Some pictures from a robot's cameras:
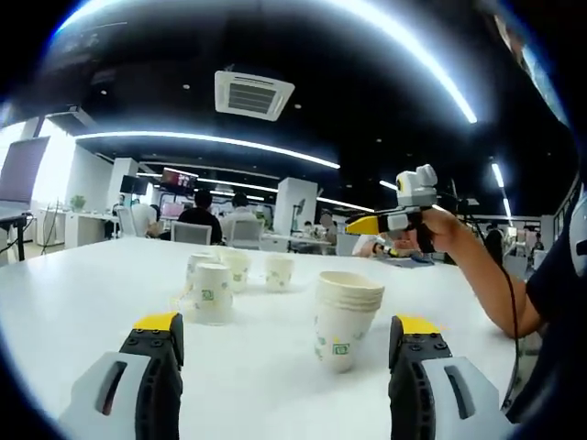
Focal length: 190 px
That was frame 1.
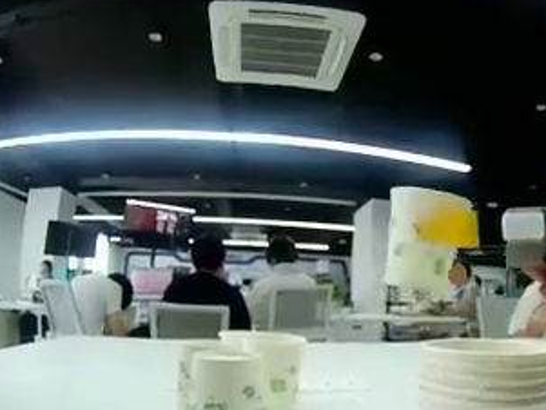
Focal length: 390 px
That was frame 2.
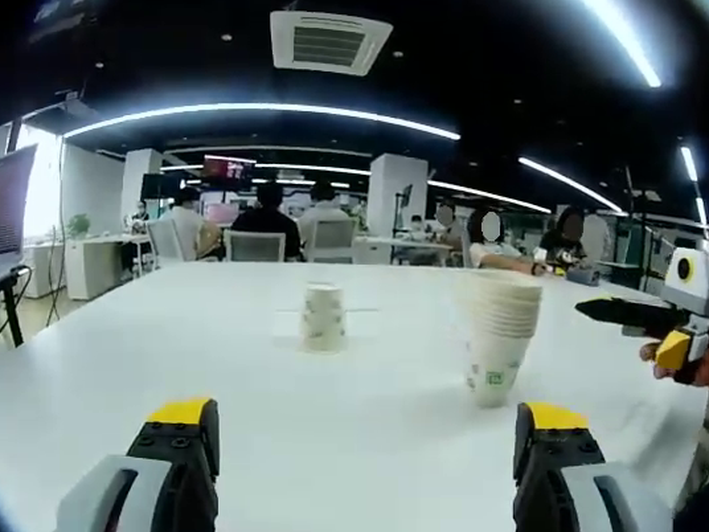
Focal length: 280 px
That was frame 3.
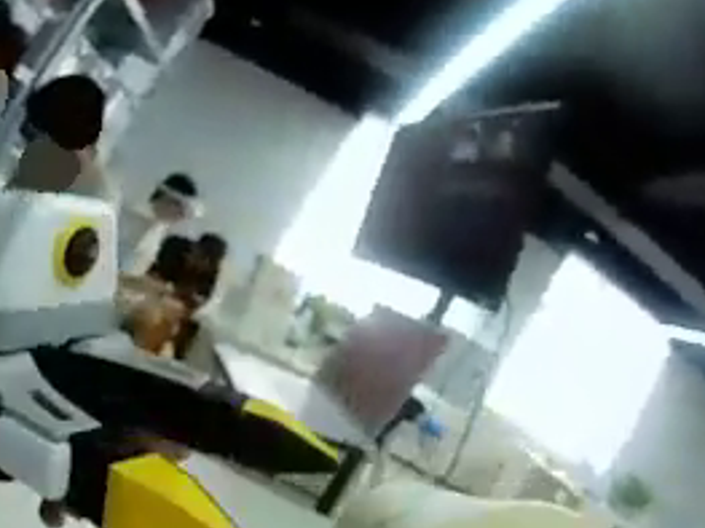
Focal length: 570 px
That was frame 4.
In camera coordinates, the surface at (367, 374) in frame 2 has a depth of 0.6 meters.
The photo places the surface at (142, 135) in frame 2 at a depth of 4.2 meters.
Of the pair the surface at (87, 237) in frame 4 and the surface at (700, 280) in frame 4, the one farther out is the surface at (700, 280) in frame 4.
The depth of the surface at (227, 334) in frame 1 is 0.2 meters.
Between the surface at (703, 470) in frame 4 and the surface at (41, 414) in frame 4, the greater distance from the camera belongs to the surface at (703, 470) in frame 4.
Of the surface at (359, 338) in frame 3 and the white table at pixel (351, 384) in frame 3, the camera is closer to the white table at pixel (351, 384) in frame 3.
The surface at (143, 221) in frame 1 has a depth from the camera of 1.7 meters.
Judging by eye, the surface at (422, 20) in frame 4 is 3.3 meters from the camera.
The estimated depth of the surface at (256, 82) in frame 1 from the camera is 1.7 meters.
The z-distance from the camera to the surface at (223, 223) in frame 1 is 2.4 meters.
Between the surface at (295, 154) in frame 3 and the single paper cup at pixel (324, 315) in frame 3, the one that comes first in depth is the single paper cup at pixel (324, 315) in frame 3.
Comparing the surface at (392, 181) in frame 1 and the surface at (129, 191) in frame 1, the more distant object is the surface at (392, 181) in frame 1.
